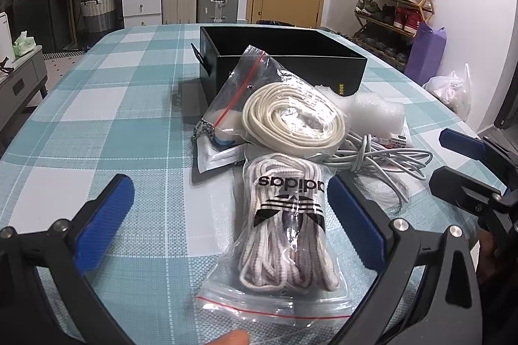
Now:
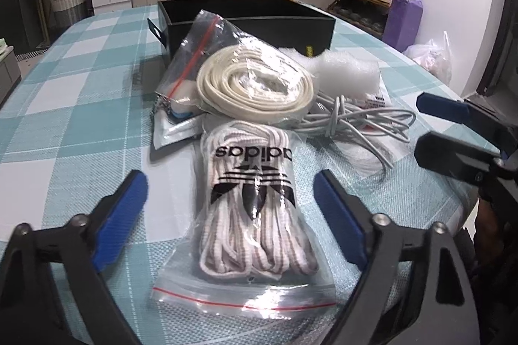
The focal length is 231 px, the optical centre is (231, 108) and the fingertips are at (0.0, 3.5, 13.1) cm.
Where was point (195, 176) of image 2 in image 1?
[234, 199]
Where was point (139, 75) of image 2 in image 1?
[178, 96]
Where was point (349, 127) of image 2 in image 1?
[373, 163]
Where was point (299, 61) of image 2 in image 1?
[334, 100]
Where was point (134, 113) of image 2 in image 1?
[175, 135]
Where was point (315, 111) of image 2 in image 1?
[345, 148]
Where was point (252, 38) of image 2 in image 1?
[293, 76]
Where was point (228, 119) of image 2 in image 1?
[268, 151]
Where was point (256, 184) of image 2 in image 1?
[295, 212]
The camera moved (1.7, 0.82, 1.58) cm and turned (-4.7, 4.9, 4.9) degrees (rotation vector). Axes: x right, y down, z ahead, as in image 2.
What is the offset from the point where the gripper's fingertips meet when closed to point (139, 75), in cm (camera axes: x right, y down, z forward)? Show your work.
In image 1: (178, 96)
Lens distortion: too large to triangulate
Depth by eye ≈ 25.0 cm
Right of the camera ≈ -10.6 cm
Down from the camera ≈ -3.8 cm
Offset = (right, down, depth) - fingertips = (-10.6, -3.8, 25.0) - (0.0, 3.5, 13.1) = (-10.6, -7.3, 11.9) cm
Between the fingers? no
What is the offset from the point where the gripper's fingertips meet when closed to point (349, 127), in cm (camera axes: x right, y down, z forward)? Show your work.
In image 1: (373, 163)
Lens distortion: too large to triangulate
Depth by eye ≈ 14.3 cm
Right of the camera ≈ 8.1 cm
Down from the camera ≈ 1.3 cm
Offset = (right, down, depth) - fingertips = (8.1, 1.3, 14.3) - (0.0, 3.5, 13.1) = (8.1, -2.2, 1.2) cm
Between the fingers? no
